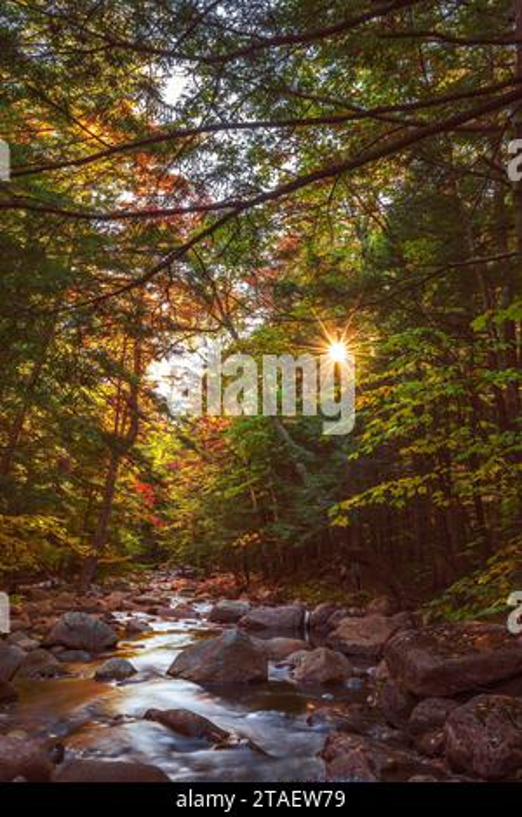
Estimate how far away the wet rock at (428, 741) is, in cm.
553.5
